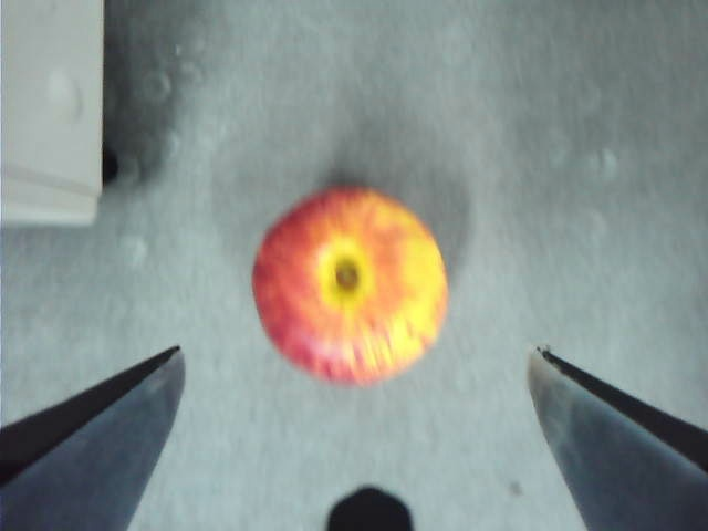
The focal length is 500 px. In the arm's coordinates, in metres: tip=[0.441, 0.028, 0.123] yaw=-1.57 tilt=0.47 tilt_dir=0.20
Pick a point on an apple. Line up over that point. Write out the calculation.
Apple: at (350, 285)
Where the gripper would land: (373, 346)
Offset right in the picture: about -0.009 m
Offset up in the picture: about 0.021 m
Picture right, in the arm's axes = (cos(yaw), sin(yaw)) = (cos(-1.57), sin(-1.57)) = (0.001, -1.000)
Picture up, in the arm's axes = (-sin(yaw), cos(yaw)) = (1.000, 0.001)
Move = offset right * picture right + offset up * picture up = -0.009 * (0.001, -1.000) + 0.021 * (1.000, 0.001) = (0.021, 0.009) m
Goal = tip + move = (0.441, 0.028) + (0.021, 0.009) = (0.462, 0.037) m
Length of the move = sqrt(0.021^2 + 0.009^2) = 0.023 m
Lined up already (within 0.02 m)? 0.023 >= 0.02, so no
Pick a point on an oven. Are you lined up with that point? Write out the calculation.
Oven: at (49, 110)
Where the gripper would land: (373, 346)
Offset right in the picture: about -0.115 m
Offset up in the picture: about 0.082 m
Picture right, in the arm's axes = (cos(yaw), sin(yaw)) = (cos(-1.57), sin(-1.57)) = (0.001, -1.000)
Picture up, in the arm's axes = (-sin(yaw), cos(yaw)) = (1.000, 0.001)
Move = offset right * picture right + offset up * picture up = -0.115 * (0.001, -1.000) + 0.082 * (1.000, 0.001) = (0.082, 0.115) m
Goal = tip + move = (0.441, 0.028) + (0.082, 0.115) = (0.523, 0.143) m
Length of the move = sqrt(0.082^2 + 0.115^2) = 0.141 m
Lined up (within 0.02 m)? 0.141 >= 0.02, so no
